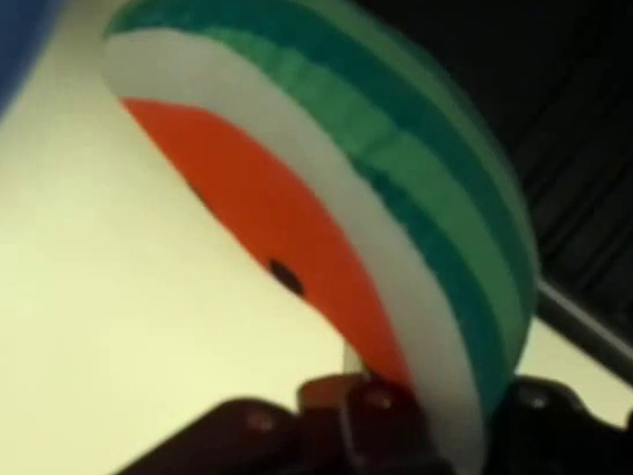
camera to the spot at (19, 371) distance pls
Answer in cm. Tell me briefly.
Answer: Roughly 25.0 centimeters from the viewpoint.
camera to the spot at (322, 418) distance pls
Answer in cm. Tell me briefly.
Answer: Roughly 13.1 centimeters from the viewpoint.
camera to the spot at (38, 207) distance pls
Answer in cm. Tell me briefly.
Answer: Roughly 23.7 centimeters from the viewpoint.
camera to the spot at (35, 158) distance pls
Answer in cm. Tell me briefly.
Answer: Roughly 23.3 centimeters from the viewpoint.
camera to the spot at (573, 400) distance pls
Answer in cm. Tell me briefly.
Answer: Roughly 13.1 centimeters from the viewpoint.
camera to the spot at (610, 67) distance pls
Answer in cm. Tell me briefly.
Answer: Roughly 26.2 centimeters from the viewpoint.
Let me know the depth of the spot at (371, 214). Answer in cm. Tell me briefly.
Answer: It's 12.0 centimeters away.
